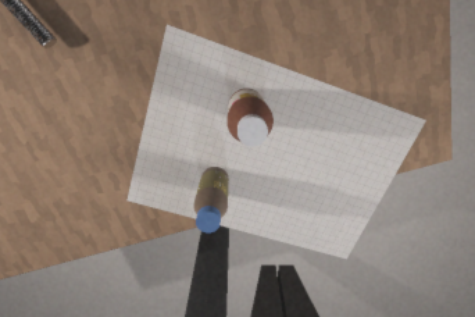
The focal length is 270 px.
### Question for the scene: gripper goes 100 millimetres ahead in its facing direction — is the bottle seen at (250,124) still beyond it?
yes

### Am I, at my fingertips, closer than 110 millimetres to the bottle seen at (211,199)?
no

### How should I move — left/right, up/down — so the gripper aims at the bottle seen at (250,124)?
left: 8 millimetres, up: 3 millimetres

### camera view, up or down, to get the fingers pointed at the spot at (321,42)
up

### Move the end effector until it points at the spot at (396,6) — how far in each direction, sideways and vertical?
right: 190 millimetres, up: 118 millimetres

